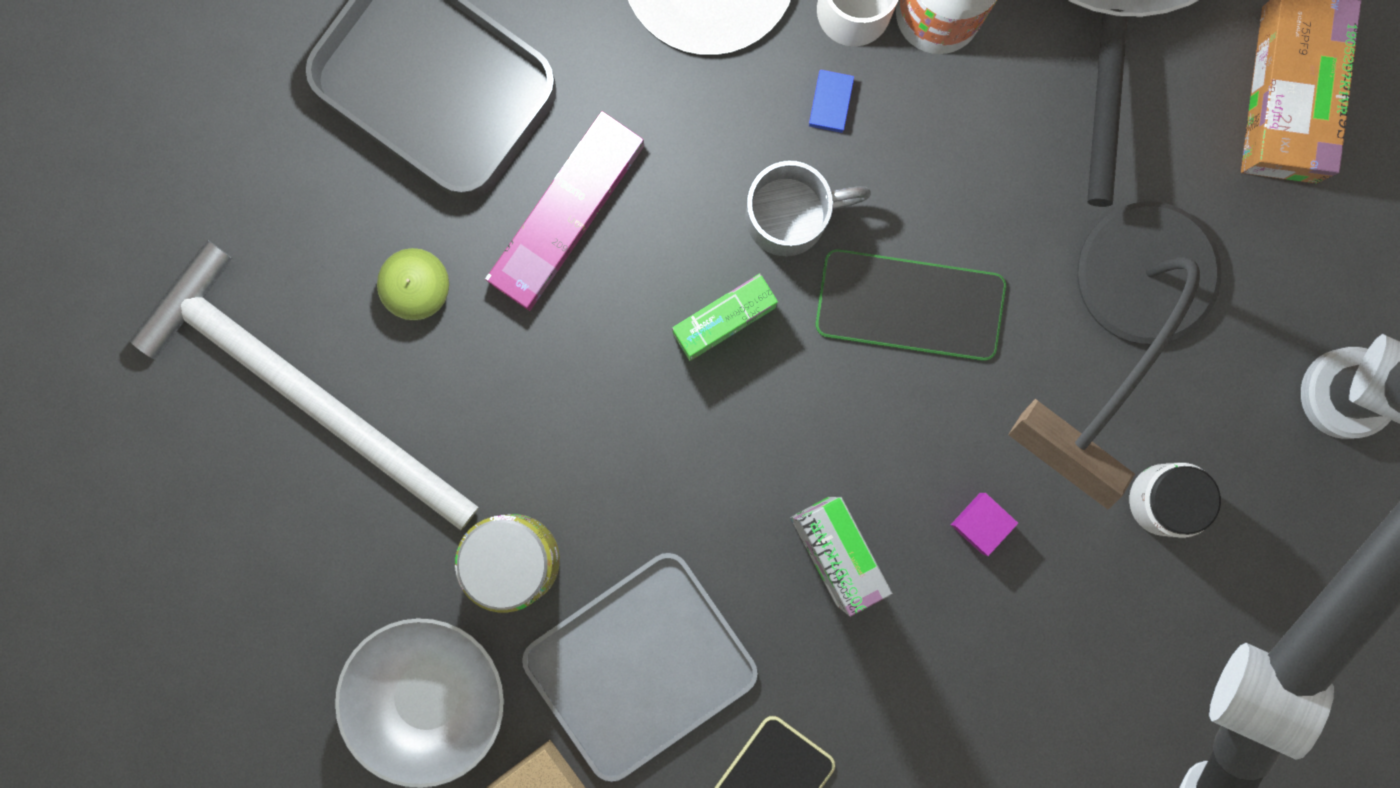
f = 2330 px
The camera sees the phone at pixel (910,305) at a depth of 2.0 m.
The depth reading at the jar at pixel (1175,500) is 1.9 m.
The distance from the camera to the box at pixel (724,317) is 2.0 m.
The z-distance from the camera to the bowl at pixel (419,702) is 2.0 m.
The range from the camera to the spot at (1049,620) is 2.0 m.
